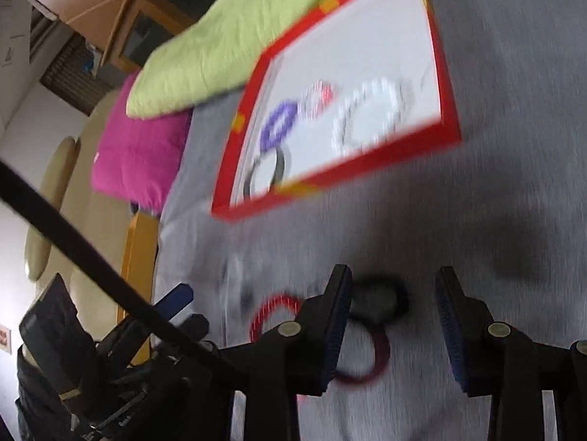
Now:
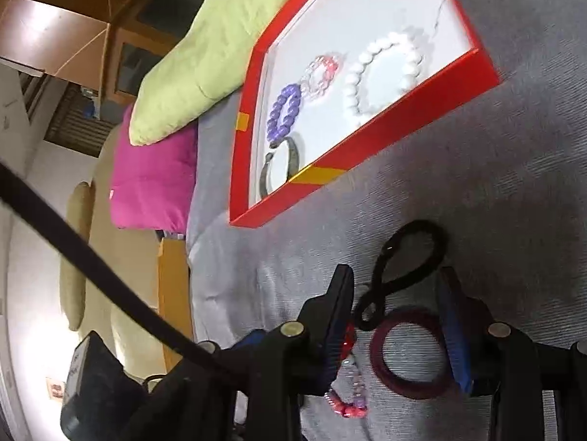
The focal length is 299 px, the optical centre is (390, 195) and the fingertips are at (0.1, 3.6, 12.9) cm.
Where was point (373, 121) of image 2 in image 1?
[352, 153]
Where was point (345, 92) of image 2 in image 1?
[335, 121]
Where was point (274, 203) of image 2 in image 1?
[255, 204]
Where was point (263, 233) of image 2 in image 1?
[239, 228]
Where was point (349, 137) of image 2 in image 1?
[330, 162]
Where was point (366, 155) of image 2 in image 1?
[343, 179]
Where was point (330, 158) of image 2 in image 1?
[312, 176]
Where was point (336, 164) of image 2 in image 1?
[316, 182]
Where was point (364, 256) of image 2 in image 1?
[327, 263]
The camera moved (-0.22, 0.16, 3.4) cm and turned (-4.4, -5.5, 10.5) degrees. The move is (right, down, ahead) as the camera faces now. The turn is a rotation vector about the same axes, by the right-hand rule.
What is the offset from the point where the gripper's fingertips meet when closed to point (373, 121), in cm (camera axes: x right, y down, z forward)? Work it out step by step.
Same point in image 1: (352, 153)
Lens distortion: too large to triangulate
Estimated depth ≈ 14.7 cm
Right of the camera = (x - centre x) * depth / focal length = (373 - 390) * 14.7 / 299 = -0.8 cm
Down from the camera = (y - centre y) * depth / focal length = (121 - 195) * 14.7 / 299 = -3.6 cm
From the fingertips = (right, down, depth) - fingertips = (-0.8, -3.6, 14.7) - (0.1, 3.6, 12.9) = (-0.9, -7.2, 1.8) cm
Between the fingers? no
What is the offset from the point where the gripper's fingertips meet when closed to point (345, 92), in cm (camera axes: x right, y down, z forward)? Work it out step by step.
Same point in image 1: (335, 121)
Lens distortion: too large to triangulate
Estimated depth ≈ 19.9 cm
Right of the camera ≈ -3.2 cm
Down from the camera ≈ -7.2 cm
From the fingertips = (right, down, depth) - fingertips = (-3.2, -7.2, 19.9) - (0.1, 3.6, 12.9) = (-3.3, -10.8, 7.0) cm
Between the fingers? no
